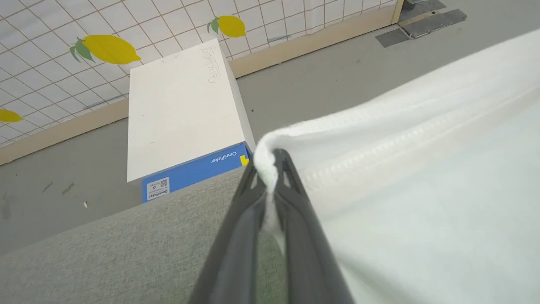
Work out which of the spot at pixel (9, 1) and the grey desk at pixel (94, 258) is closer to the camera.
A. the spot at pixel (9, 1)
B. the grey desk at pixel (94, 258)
B. the grey desk at pixel (94, 258)
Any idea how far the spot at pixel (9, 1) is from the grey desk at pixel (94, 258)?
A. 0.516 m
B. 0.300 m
A. 0.516 m
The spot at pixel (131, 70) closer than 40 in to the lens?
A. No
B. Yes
B. Yes
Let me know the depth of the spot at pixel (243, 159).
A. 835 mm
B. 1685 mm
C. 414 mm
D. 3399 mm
C. 414 mm
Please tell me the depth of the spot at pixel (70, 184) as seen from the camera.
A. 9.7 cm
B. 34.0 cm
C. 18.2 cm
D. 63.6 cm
D. 63.6 cm
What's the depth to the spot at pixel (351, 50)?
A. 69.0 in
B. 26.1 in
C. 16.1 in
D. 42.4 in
B. 26.1 in
